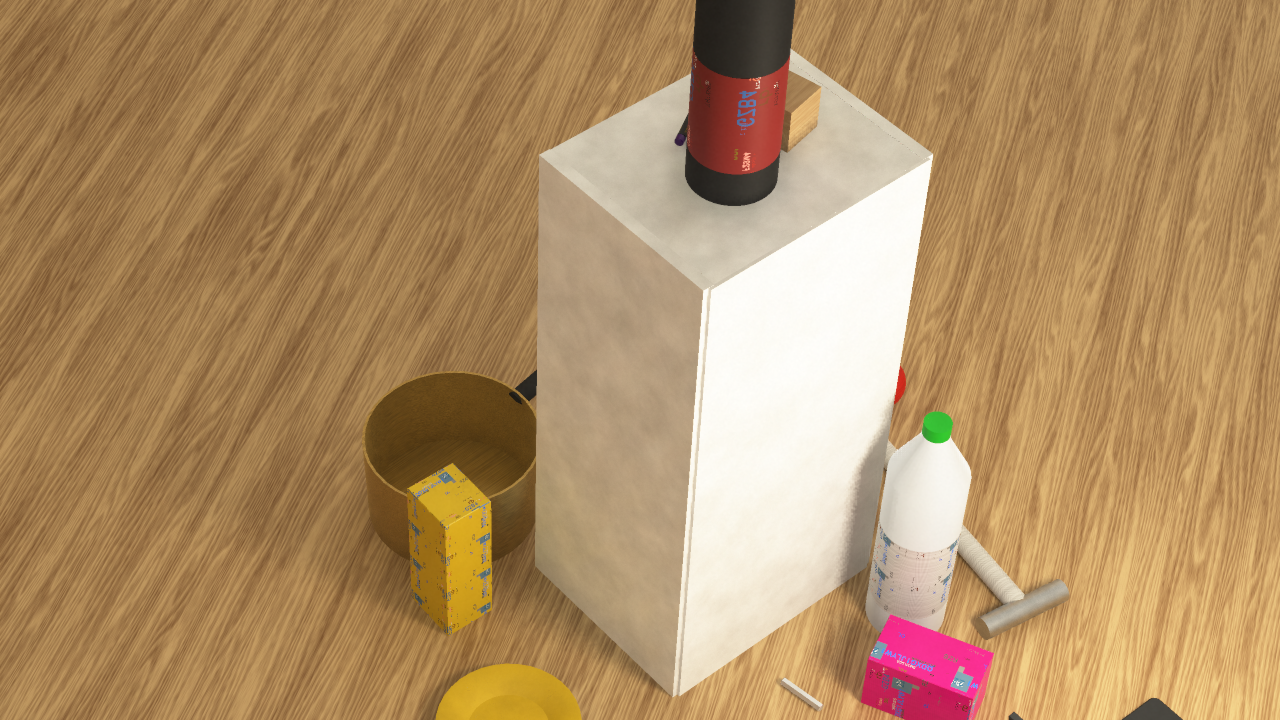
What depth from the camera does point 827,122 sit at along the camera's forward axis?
8.234ft

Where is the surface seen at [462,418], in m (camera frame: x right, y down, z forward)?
(-0.205, 0.068, 3.005)

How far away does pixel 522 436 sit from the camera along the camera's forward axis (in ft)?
9.748

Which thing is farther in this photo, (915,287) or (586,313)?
(915,287)

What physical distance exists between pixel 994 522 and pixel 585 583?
19.38 inches

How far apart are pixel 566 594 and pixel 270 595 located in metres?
0.327

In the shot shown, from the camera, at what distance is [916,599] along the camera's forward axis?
2.802 metres

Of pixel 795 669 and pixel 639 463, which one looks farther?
pixel 795 669

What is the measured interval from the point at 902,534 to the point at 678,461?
1.061 ft

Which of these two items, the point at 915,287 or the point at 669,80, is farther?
the point at 669,80

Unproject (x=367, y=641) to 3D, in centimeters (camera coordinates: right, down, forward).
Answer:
(-29.7, 30.6, 283.0)

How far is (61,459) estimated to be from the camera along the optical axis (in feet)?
9.821

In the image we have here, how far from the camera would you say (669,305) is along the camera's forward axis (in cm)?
240.4

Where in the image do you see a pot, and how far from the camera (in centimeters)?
(457, 434), 302.4 centimeters

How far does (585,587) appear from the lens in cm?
283.4

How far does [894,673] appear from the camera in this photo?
107.77 inches

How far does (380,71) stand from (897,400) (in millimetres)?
886

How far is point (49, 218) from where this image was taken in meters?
3.267
